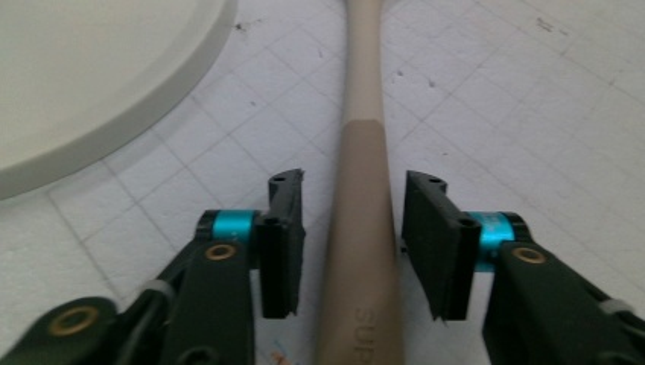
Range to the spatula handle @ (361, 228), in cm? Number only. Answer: 8.7
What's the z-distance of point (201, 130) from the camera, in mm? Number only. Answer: 127
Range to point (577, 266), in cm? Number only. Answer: 11.2
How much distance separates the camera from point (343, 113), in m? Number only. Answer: 0.132
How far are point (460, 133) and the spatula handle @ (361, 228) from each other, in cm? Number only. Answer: 7.2
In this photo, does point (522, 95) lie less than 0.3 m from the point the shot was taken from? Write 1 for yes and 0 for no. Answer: 1
